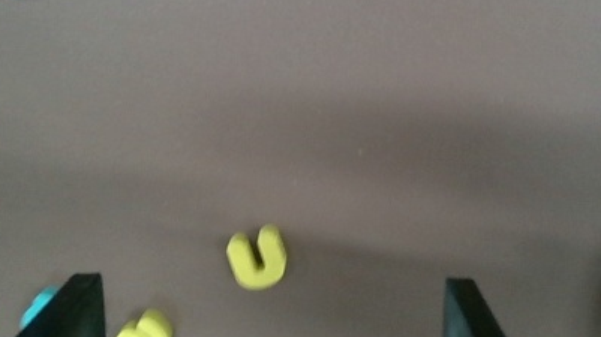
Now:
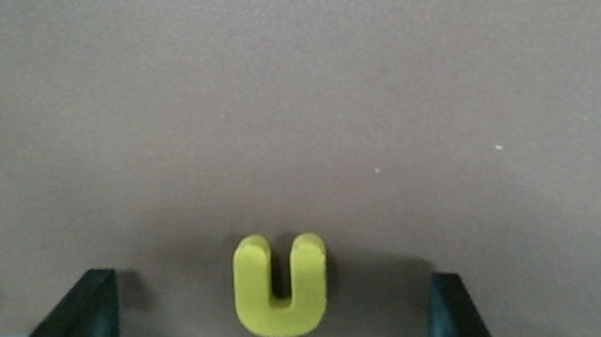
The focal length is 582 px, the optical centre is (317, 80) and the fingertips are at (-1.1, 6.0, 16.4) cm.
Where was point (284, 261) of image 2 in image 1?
[258, 241]
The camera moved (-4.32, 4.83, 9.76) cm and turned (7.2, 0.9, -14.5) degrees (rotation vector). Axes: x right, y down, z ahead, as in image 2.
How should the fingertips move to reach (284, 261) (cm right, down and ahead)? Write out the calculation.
Match in image 1: (258, 241)
Lens distortion: small
With the camera's turn undone = (258, 241) rotated by (-7.2, -0.9, 14.5) degrees = (196, 300)
Parallax in x = 196 - 284 = -88 px
Pixels from centre = 196 - 317 = -121 px
Depth = (focal length × move right - pixels from centre × move ahead) / parallax = (582 × (-4.32) - (-121) × 9.76) / (-88) = (-2514.24 - (-1180.96)) / (-88) = -1333.28 / (-88) = 15.2 cm
Right of the camera = (x - centre x) × depth / focal length = (284 - 317) × 15.2 / 582 = -0.9 cm
Down from the camera = (y - centre y) × depth / focal length = (261 - 80) × 15.2 / 582 = 4.7 cm
From the fingertips = (right, down, depth) - fingertips = (-0.9, 4.7, 15.2) - (-1.1, 6.0, 16.4) = (0.2, -1.3, -1.2) cm
Between the fingers? maybe
